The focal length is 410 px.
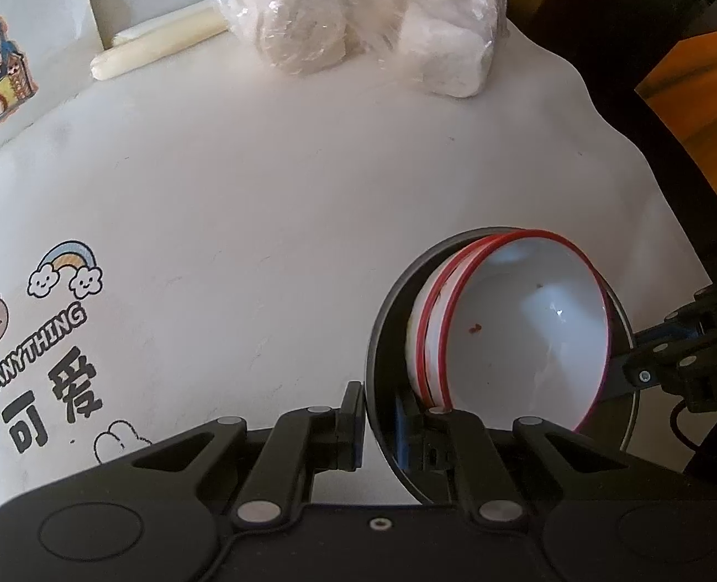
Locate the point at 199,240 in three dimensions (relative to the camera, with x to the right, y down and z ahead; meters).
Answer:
(-0.092, -0.029, 0.225)

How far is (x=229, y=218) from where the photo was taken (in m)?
0.231

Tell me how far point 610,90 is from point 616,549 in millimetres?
625

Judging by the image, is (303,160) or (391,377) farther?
(303,160)

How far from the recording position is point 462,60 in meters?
0.224

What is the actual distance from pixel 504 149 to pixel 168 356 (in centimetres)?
25.6

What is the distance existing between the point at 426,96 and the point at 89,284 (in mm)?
260

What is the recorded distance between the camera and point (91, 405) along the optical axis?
0.189m

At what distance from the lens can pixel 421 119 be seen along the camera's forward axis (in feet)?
0.885

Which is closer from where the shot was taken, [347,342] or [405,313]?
[405,313]

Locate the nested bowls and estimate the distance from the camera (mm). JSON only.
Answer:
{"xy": [531, 333], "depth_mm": 165}

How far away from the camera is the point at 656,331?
6.08 inches

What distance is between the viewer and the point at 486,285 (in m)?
0.159

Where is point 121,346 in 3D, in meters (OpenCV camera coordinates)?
(-0.132, 0.030, 0.202)

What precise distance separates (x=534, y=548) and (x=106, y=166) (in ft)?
0.959

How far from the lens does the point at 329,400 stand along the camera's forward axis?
20.9cm

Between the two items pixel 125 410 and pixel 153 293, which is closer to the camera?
pixel 125 410

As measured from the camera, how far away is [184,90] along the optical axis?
9.97 inches
